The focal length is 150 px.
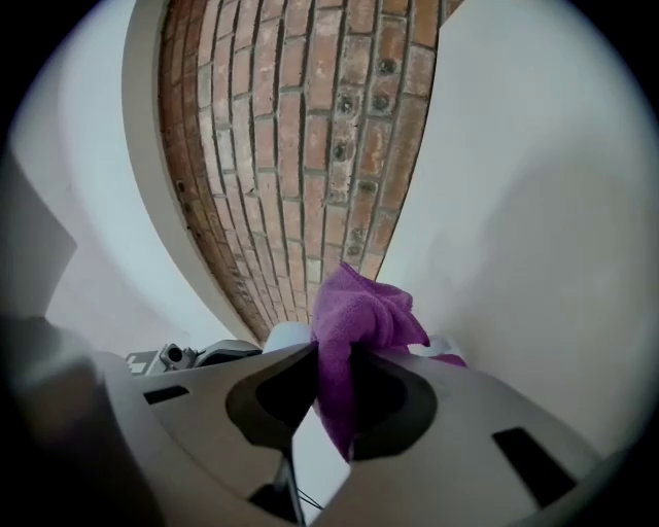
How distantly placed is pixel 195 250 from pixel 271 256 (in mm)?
333

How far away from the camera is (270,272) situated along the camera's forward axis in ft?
1.836

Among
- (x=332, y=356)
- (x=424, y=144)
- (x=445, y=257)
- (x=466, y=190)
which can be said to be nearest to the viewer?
(x=332, y=356)

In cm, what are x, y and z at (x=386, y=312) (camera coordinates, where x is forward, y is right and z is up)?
(10.1, 3.7, -3.2)

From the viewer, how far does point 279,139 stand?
26.9cm

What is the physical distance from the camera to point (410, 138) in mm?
232

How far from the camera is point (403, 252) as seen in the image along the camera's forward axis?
1.040 feet

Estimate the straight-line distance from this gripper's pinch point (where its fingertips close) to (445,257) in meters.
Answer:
0.185

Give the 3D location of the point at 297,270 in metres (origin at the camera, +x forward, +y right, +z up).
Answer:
(0.526, -0.124, -0.013)

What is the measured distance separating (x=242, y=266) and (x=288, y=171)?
41.8 centimetres

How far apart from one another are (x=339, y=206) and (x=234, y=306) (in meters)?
0.853

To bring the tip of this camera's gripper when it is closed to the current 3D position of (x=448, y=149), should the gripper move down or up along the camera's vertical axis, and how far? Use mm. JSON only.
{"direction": "up", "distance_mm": 220}

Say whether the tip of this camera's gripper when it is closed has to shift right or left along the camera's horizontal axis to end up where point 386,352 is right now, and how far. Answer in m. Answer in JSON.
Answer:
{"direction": "right", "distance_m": 0.038}

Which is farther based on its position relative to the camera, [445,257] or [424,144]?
[424,144]

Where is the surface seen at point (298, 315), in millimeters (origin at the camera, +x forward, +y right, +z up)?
(744, -174, -245)

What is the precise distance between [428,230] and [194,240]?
77.3 centimetres

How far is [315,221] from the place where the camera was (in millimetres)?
394

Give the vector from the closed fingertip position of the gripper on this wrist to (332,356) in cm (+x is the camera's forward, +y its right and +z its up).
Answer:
(-1.6, 0.6, -0.4)

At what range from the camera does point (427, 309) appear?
20.7 cm

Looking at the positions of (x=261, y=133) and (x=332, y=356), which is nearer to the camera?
(x=332, y=356)

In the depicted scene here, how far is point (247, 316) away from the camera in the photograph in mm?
881

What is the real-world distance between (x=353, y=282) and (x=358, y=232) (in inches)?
11.79

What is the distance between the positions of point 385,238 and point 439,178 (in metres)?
0.210

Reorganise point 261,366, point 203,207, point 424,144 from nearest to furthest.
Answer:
1. point 261,366
2. point 424,144
3. point 203,207

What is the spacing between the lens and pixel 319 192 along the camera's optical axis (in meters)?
0.342

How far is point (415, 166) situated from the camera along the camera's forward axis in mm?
265
